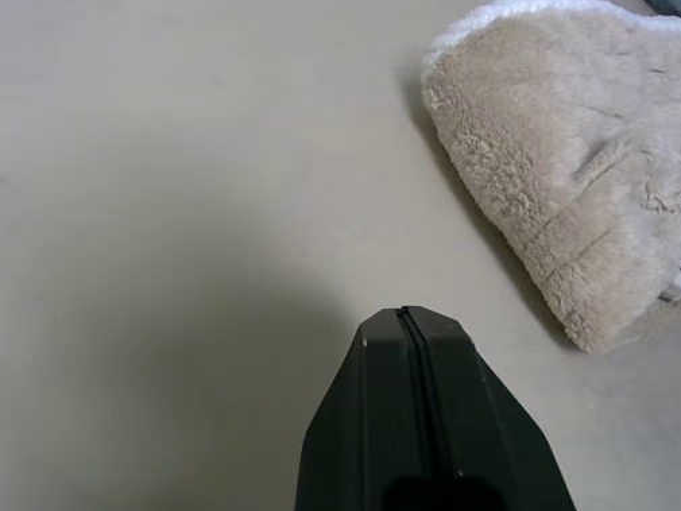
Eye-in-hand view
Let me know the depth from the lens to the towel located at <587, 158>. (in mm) 146
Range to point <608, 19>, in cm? 17.9
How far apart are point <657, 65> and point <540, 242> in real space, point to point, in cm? 8.5
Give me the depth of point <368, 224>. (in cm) 16.0
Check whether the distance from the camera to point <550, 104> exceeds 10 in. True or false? false
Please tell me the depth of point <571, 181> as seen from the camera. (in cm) 14.4
